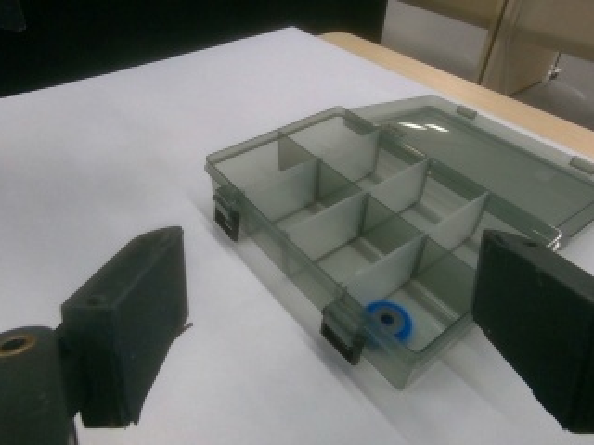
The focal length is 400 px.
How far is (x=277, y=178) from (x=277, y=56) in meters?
0.33

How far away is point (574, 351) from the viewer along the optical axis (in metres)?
0.07

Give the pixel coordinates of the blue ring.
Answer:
[392, 321]

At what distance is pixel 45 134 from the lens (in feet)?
1.28

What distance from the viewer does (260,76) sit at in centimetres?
49.5

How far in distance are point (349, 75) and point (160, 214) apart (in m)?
0.31

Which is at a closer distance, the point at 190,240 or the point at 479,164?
the point at 190,240

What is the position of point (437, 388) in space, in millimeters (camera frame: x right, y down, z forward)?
(73, 87, 210)

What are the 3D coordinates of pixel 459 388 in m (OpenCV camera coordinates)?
(0.085, 0.087, 0.211)

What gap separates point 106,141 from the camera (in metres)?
0.38

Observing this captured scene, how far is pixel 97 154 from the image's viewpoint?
36.6 centimetres

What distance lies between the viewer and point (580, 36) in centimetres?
121.2

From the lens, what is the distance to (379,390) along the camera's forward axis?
209mm

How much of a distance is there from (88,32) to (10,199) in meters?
0.38

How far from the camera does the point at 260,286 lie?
0.845 feet

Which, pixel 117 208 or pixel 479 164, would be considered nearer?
pixel 117 208

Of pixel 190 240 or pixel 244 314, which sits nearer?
pixel 244 314

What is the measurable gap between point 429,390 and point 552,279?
0.16 m
